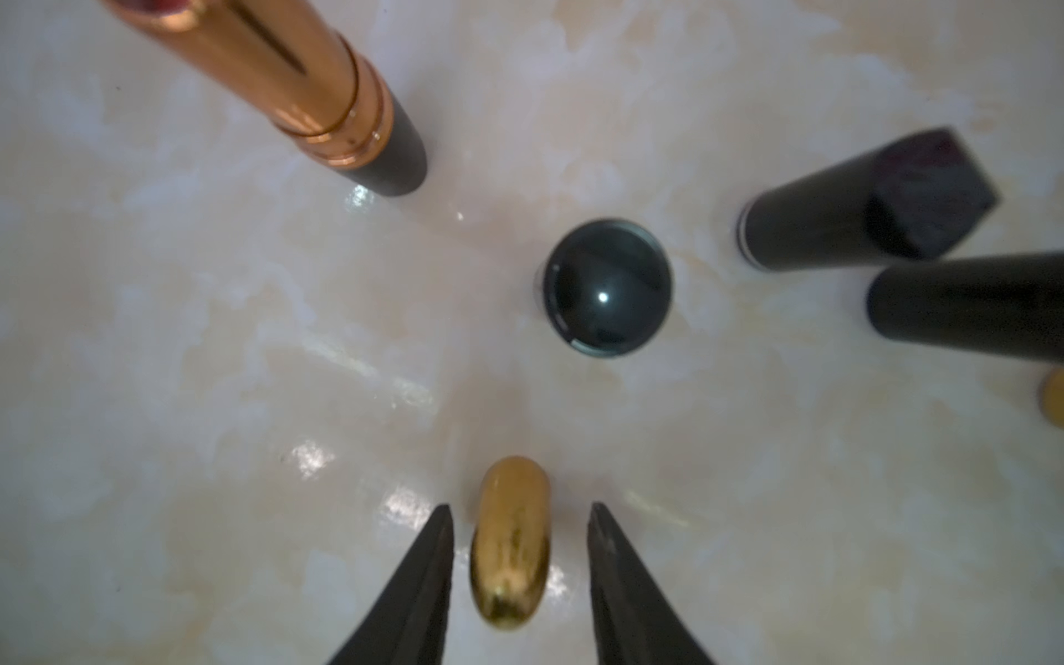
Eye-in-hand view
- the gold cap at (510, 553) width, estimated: 1.6cm.
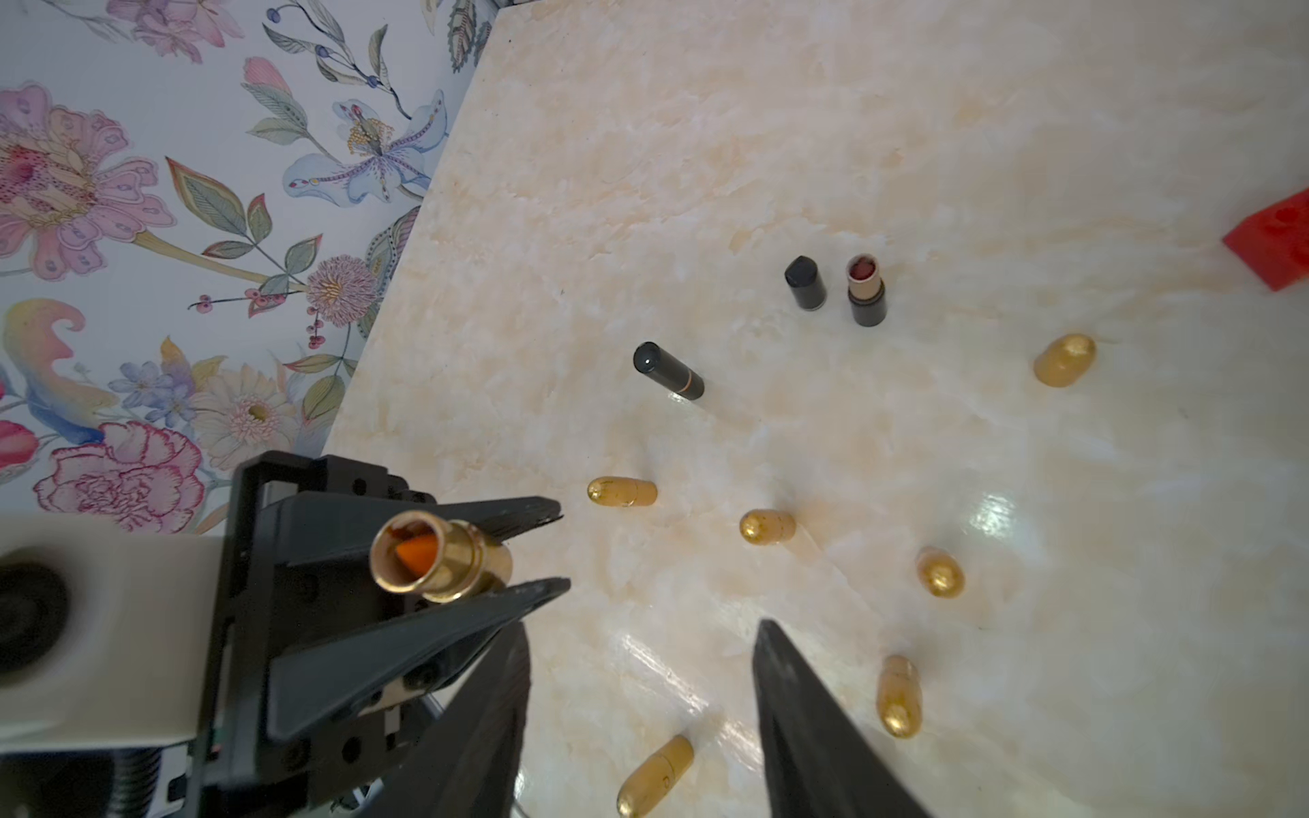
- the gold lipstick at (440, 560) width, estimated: 2.2cm.
